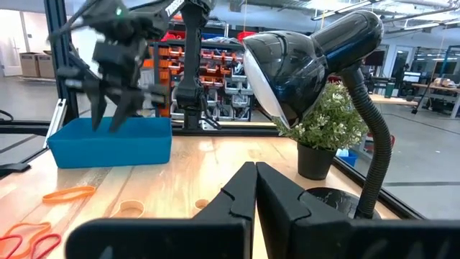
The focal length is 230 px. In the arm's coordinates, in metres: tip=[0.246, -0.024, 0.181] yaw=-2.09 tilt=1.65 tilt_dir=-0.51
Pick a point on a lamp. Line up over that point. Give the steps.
Lamp: pixel (316, 50)
Spot straight below the gripper: below the picture
Gap right in the picture: about 0.083 m
Gap up in the picture: about 0.185 m
Picture right, in the arm's axes = (cos(yaw), sin(yaw)) = (cos(-2.09), sin(-2.09)) = (-0.496, -0.868)
Picture up, in the arm's axes = (-sin(yaw), cos(yaw)) = (0.868, -0.496)
Move = gap right * picture right + gap up * picture up = 0.083 * (-0.496, -0.868) + 0.185 * (0.868, -0.496) = (0.119, -0.164) m
New position = tip + move = (0.246, -0.024) + (0.119, -0.164) = (0.365, -0.188) m
Length of the move = sqrt(0.119^2 + (-0.164)^2) = 0.203 m
Lined up before moving (within 0.02 m)? 0.203 >= 0.02, so no
